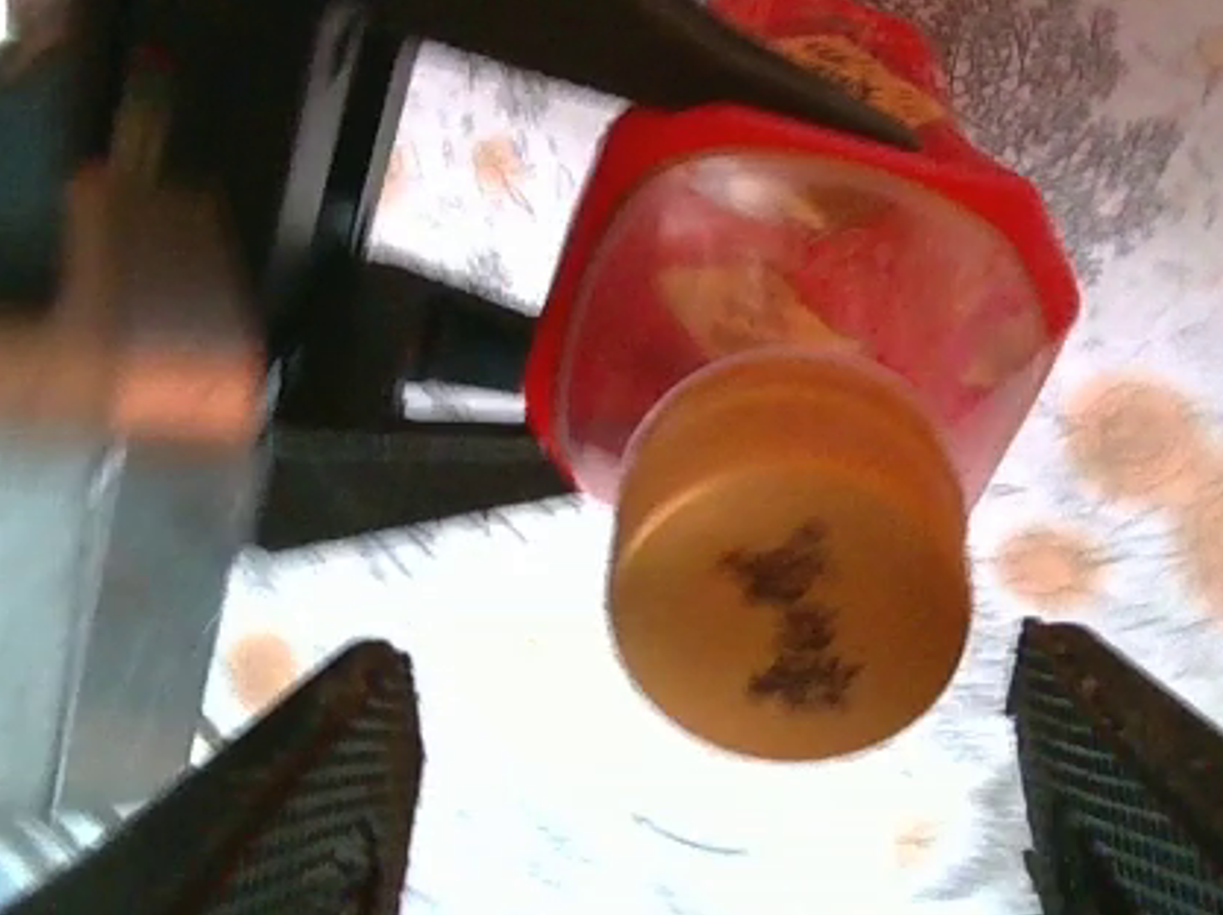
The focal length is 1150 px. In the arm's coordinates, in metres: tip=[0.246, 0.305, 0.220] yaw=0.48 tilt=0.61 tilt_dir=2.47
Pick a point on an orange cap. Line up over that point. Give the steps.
Orange cap: at (787, 558)
Where the gripper would land: (717, 686)
Error right in the image ≈ 0.007 m
Error up in the image ≈ 0.012 m
Image right, in the arm's axes = (cos(yaw), sin(yaw)) = (cos(0.48), sin(0.48)) = (0.887, 0.462)
Image up, in the arm's axes = (-sin(yaw), cos(yaw)) = (-0.462, 0.887)
Move = error right × image right + error up × image up = 0.007 × (0.887, 0.462) + 0.012 × (-0.462, 0.887) = (0.001, 0.014) m
New position = tip + move = (0.246, 0.305) + (0.001, 0.014) = (0.247, 0.319) m
Length of the move = √(0.001² + 0.014²) = 0.014 m
Lined up before the move (within 0.02 m)? 0.014 < 0.02, so yes
